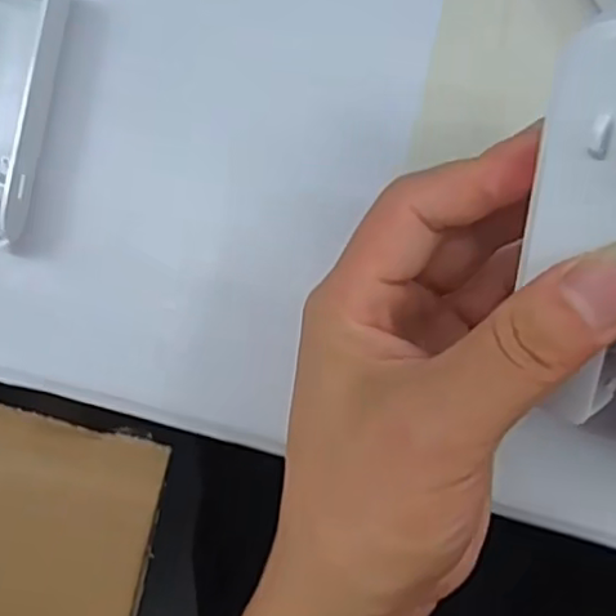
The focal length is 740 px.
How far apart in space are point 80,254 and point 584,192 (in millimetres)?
192

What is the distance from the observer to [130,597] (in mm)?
288

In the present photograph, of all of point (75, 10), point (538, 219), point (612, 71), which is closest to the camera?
point (612, 71)

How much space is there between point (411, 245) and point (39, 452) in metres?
0.179

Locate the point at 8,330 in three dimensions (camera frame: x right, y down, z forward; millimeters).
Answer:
(-123, 9, 290)

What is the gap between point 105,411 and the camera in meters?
0.296

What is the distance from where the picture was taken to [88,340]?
29.1 cm

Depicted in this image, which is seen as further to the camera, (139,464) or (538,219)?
(139,464)

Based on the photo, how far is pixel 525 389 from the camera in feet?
0.612

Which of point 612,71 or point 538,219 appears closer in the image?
point 612,71

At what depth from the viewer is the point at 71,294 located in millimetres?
291

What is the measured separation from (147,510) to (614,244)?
0.197 metres

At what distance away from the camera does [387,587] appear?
20.6 centimetres

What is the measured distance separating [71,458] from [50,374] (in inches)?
1.38

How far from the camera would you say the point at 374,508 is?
0.195 m

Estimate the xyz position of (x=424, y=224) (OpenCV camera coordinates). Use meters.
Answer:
(0.032, -0.024, 0.210)

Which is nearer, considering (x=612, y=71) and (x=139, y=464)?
(x=612, y=71)

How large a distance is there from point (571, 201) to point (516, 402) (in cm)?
5.0

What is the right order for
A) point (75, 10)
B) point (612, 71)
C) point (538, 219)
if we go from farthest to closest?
point (75, 10) → point (538, 219) → point (612, 71)

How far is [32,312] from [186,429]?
0.078m

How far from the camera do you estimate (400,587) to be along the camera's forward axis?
0.205 metres

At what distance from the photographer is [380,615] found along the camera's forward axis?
0.698ft

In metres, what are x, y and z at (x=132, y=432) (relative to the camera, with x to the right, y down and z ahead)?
(-0.072, 0.050, 0.299)
